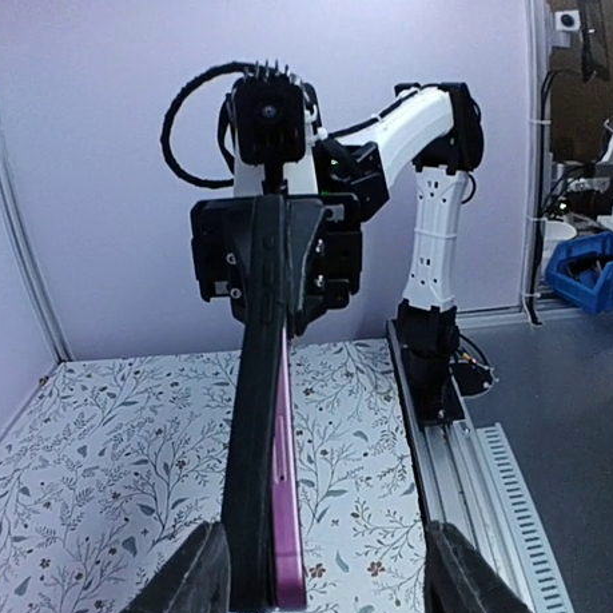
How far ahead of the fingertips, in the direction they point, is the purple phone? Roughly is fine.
Measured along the approach axis, the fingertips are short of the purple phone by 2 centimeters.
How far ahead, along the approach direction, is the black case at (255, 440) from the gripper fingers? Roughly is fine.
Along where the gripper points, the separation between its tips and the black case is 3 centimeters.
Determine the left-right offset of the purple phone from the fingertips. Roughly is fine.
The TCP must translate sideways to align with the purple phone, by 1 centimeter left.
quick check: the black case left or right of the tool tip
With respect to the fingers, the black case is located on the left.
